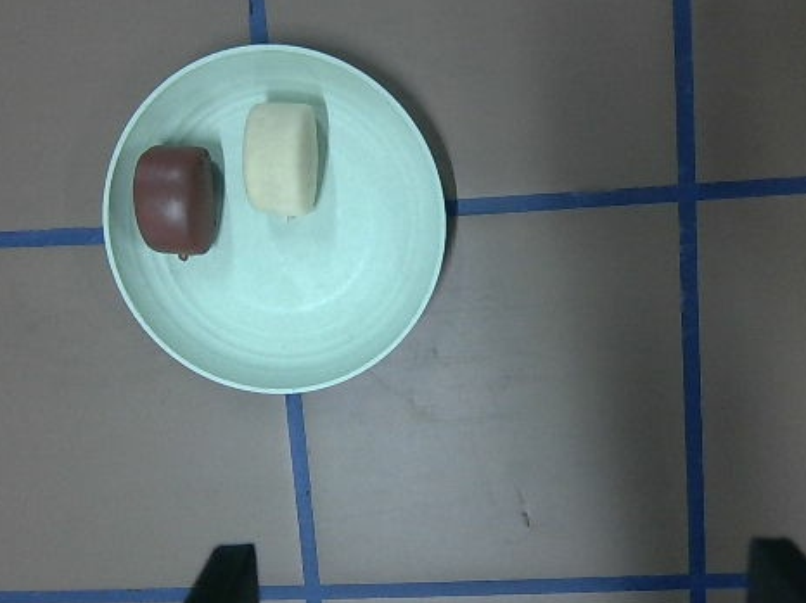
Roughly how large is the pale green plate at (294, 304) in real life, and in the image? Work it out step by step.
Physical size ~ 20.0 cm
Edge pixels: (274, 45), (274, 391)
Size in pixels = 391 - 45 = 346 px
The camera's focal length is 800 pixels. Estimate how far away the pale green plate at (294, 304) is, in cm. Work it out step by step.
Distance from the camera = focal length * physical size / size in pixels = 800 * 20.0 / 346 = 46.2 cm
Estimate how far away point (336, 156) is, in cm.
47.4
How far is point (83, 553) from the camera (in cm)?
52.3
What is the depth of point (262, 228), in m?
0.482
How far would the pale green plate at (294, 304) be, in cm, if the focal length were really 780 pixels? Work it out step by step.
Distance from the camera = focal length * physical size / size in pixels = 780 * 20.0 / 346 = 45.1 cm
